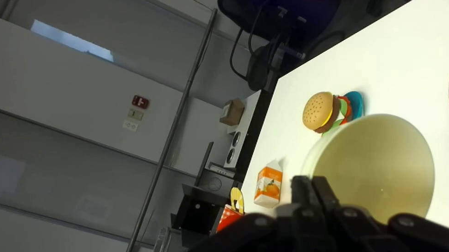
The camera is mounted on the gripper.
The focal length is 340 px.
Drag the toy burger horizontally toward the nearest side edge of the frame. Which of its sides is at the front, left or right?
right
Going by the picture, should the toy burger be shifted left or right to make it more off-centre?
right
